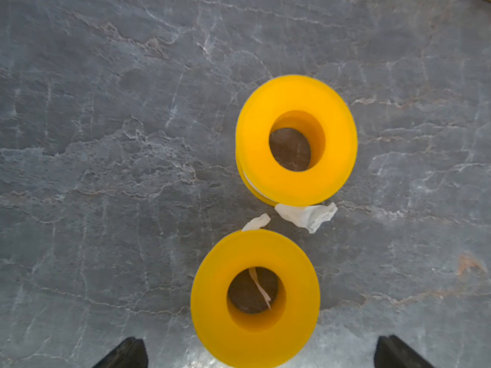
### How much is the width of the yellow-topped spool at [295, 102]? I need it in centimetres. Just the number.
5.8

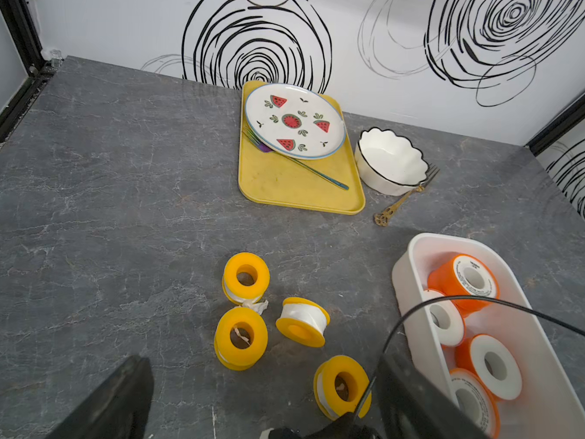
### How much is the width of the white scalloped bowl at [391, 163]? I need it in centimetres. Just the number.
13.5

